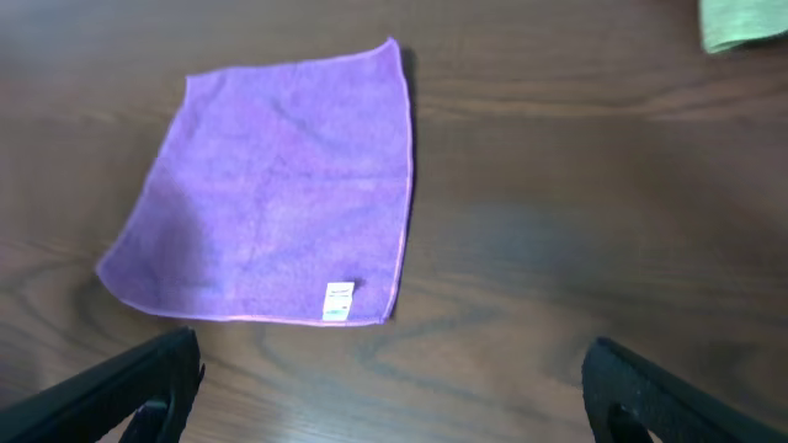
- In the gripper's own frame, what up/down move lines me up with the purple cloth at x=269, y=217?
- The gripper's vertical error to the purple cloth at x=269, y=217, expressed in its own frame, is 83 millimetres down.
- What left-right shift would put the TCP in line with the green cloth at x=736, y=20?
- Probably 285 millimetres right.
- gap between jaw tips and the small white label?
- Distance is 235 millimetres.
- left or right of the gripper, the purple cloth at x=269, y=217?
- It's left for the purple cloth at x=269, y=217.
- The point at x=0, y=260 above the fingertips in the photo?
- Yes.
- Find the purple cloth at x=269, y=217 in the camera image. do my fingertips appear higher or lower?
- In the camera image, the fingertips appear lower than the purple cloth at x=269, y=217.
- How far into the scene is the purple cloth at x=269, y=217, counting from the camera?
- The camera is 376 millimetres from the purple cloth at x=269, y=217.
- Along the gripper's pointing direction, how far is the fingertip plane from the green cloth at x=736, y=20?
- Still 298 millimetres.
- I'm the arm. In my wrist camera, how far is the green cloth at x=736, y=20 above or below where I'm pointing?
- About 85 millimetres up.
